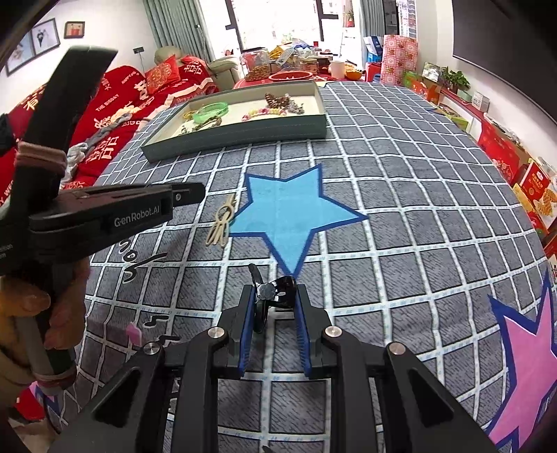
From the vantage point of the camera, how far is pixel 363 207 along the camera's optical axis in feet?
0.596

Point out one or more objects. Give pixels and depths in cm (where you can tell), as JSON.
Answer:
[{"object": "black hair clip", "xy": [279, 291], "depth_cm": 11.7}, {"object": "beige hair tie", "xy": [220, 223]}]

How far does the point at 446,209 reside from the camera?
0.164 metres

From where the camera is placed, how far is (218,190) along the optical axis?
0.225m

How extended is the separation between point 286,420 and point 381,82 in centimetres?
284.9

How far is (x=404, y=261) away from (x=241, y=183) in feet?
0.583

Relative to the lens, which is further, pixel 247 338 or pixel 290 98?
pixel 290 98

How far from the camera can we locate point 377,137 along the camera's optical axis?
24.6 cm

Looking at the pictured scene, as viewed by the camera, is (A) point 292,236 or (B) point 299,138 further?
(B) point 299,138

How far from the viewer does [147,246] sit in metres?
0.196

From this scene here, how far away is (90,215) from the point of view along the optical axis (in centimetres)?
6.2

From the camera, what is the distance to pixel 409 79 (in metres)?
1.502

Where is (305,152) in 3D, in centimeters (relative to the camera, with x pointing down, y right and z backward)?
(-10.2, 3.9, -24.2)

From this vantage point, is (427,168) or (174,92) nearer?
(427,168)

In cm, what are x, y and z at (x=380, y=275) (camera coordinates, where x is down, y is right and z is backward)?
(2.8, 8.0, -14.2)

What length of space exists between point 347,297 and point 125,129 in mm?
1345

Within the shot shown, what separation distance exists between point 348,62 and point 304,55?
3.497 meters

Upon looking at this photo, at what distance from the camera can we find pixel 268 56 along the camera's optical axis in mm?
1031
